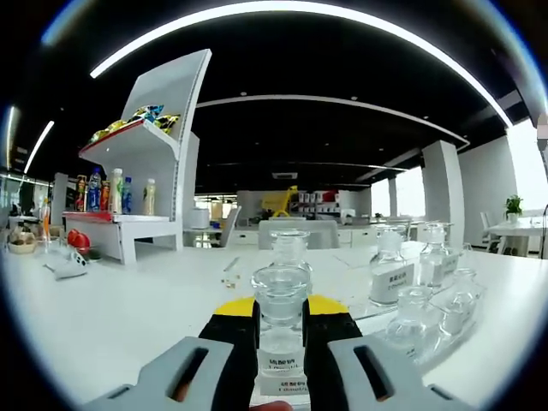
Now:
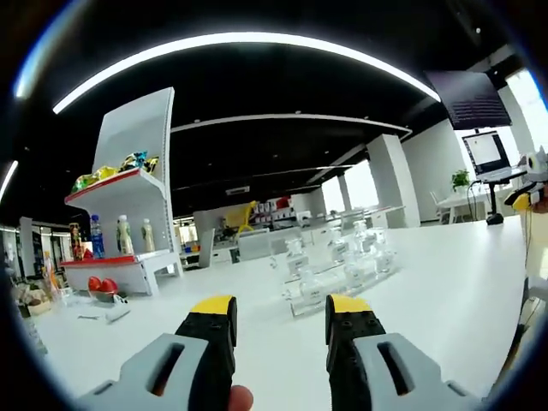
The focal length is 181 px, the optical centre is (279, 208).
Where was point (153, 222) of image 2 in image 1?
[161, 185]
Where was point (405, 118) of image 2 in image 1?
[464, 127]
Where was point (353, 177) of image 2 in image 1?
[404, 183]
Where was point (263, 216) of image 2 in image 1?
[307, 206]
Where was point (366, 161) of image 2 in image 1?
[419, 167]
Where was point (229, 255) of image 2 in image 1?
[257, 239]
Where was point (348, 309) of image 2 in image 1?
on the gripper
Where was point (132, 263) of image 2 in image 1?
[110, 222]
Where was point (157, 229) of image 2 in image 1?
[163, 192]
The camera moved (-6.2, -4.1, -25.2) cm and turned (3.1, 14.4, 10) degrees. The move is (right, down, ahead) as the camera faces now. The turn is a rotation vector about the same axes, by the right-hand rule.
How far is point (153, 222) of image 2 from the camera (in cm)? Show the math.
In image 1: (161, 185)
Lens distortion: too large to triangulate
Estimated depth ≈ 82.9 cm
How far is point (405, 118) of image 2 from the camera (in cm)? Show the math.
In image 1: (464, 127)
Lens distortion: too large to triangulate
Estimated depth ≈ 319.5 cm
